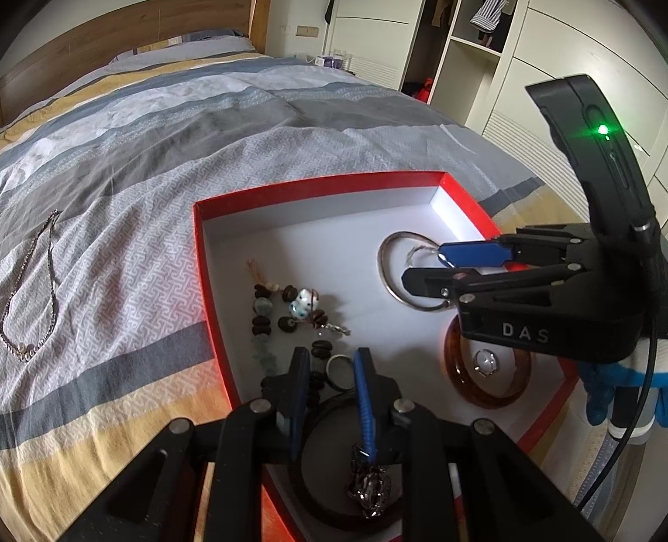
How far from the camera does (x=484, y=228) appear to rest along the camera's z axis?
19.3cm

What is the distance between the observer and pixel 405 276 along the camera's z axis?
16.7cm

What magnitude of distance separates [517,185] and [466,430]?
394 mm

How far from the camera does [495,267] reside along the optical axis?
17.3 cm

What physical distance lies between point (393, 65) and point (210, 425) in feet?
5.495

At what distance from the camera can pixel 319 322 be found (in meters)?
0.147

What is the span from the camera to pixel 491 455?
0.048m

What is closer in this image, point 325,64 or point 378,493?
point 378,493

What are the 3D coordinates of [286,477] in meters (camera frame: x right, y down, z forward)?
(-0.022, 0.095, 0.096)

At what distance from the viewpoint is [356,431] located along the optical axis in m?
0.117

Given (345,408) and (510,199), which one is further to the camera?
(510,199)

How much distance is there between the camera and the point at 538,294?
8.4cm

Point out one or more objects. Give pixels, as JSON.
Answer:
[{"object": "wooden headboard", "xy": [118, 48]}, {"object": "dark bangle", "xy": [310, 484]}, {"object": "small silver band ring", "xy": [339, 372]}, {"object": "silver chain necklace", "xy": [30, 288]}]

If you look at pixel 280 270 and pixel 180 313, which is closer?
pixel 180 313

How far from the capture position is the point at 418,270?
159 millimetres

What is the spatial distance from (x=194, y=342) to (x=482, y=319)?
0.140 metres

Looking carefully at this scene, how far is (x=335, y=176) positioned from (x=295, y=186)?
0.029 meters

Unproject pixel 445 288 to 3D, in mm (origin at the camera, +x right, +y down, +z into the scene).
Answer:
(62, 9, 140)
